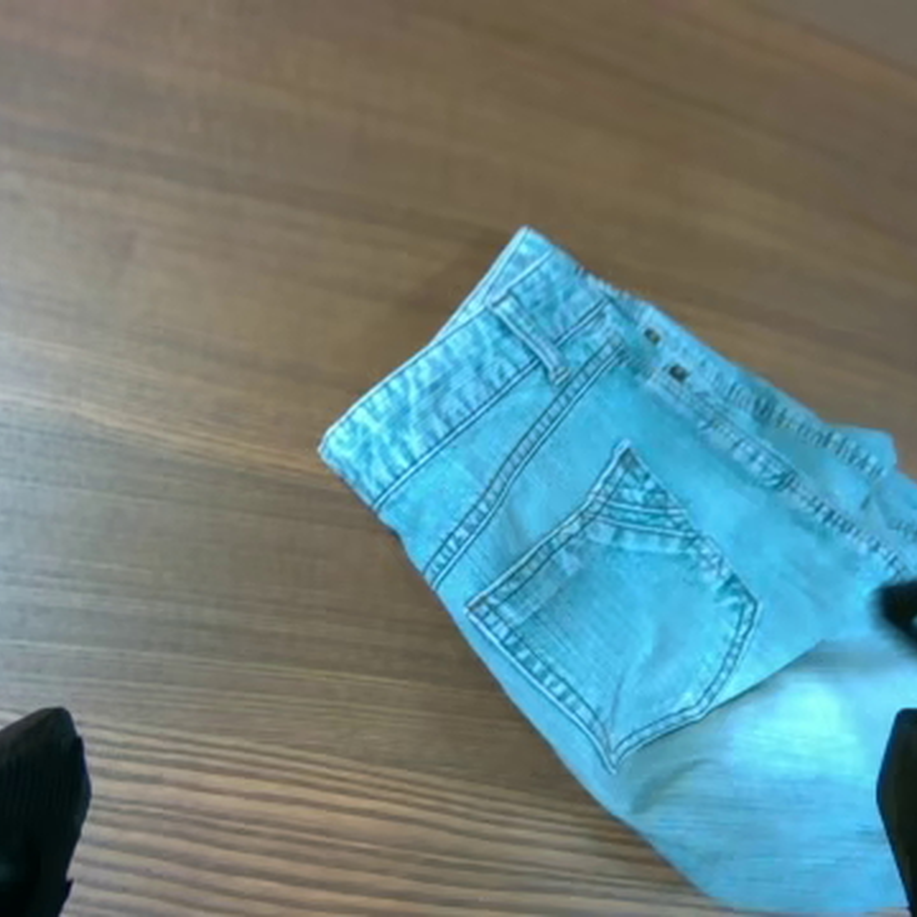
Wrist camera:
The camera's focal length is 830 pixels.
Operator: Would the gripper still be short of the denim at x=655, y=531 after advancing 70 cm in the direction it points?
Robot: no
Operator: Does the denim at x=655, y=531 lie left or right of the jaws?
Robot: right
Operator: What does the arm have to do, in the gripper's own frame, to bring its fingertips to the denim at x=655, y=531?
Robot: right 8.1 cm, then down 13.8 cm, then forward 28.0 cm
